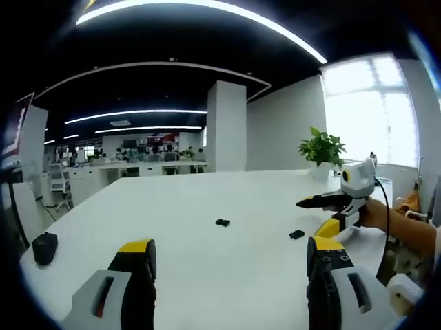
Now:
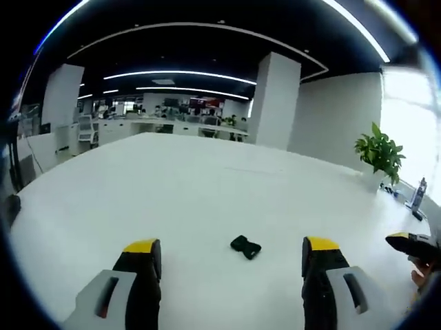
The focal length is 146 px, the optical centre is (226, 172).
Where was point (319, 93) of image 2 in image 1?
[266, 109]
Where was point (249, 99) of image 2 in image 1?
[201, 128]
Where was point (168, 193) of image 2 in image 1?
[174, 212]
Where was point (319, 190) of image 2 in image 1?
[266, 192]
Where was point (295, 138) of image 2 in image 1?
[251, 156]
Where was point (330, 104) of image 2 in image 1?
[277, 117]
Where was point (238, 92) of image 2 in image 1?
[191, 123]
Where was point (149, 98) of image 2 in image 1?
[108, 141]
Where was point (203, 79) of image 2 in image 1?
[157, 116]
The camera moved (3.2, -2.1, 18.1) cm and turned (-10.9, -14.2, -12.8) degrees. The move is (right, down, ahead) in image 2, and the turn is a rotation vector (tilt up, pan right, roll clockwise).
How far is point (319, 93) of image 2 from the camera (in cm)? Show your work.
Same point in image 1: (266, 109)
Lens distortion: too large to triangulate
Depth ≈ 235.9 cm
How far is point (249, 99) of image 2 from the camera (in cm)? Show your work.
Same point in image 1: (201, 128)
Lens distortion: too large to triangulate
Depth ≈ 467.4 cm
